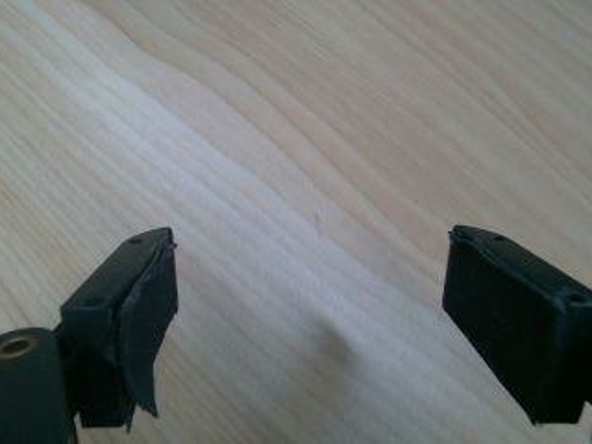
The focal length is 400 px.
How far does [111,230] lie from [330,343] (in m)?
0.077

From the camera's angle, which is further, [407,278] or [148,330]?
[407,278]

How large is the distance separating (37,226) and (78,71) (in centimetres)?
6.3

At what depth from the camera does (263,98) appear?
0.531 ft

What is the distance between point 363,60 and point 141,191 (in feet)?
0.393

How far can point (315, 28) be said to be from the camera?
18.9 centimetres

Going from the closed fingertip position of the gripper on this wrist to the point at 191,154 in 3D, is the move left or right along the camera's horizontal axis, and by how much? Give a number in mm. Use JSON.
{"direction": "left", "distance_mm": 41}

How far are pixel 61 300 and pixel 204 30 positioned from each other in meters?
0.122

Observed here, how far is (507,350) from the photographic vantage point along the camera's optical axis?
3.09 inches

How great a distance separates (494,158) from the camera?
0.185 metres

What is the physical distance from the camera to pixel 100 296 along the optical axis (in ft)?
0.211

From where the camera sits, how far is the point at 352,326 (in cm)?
13.3

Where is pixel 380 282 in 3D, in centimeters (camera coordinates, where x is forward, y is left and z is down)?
(14.2, -2.9, 2.1)

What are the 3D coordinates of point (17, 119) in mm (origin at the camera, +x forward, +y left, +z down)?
(129, 93, -34)

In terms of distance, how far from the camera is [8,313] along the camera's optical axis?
0.349 ft

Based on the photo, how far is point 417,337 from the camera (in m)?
0.137

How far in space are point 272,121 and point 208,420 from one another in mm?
108

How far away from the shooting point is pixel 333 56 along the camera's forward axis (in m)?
0.184

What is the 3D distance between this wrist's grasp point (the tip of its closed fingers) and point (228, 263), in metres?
0.031

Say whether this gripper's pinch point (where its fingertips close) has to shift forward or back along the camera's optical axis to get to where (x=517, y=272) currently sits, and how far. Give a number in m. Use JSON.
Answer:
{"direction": "back", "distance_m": 0.037}

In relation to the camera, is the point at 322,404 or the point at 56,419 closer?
the point at 56,419

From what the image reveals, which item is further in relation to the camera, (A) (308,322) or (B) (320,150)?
(B) (320,150)

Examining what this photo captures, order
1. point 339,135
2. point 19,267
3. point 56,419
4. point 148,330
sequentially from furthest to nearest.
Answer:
point 339,135 > point 19,267 > point 148,330 > point 56,419

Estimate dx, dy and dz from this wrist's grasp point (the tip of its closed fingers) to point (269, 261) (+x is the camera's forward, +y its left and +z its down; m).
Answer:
(0.021, 0.012, 0.007)

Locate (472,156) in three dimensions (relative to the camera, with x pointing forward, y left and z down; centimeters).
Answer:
(18.1, -7.8, -2.9)

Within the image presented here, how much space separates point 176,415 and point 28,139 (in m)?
0.099

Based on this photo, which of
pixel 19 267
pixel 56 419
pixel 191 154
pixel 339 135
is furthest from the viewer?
pixel 339 135
